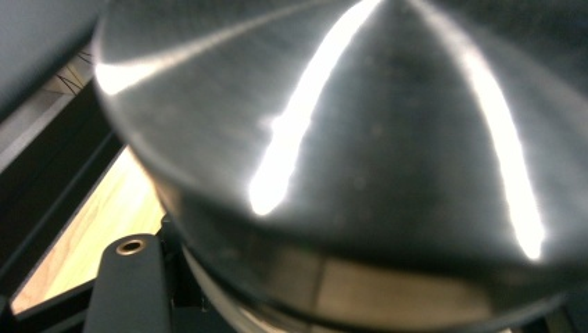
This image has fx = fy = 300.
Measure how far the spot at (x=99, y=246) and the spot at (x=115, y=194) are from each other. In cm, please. About 7.6 centimeters
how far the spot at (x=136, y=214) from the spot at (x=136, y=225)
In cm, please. About 1.8 centimeters
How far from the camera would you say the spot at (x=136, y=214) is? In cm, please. About 41.1 centimeters
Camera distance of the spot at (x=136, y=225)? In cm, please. About 40.1 centimeters
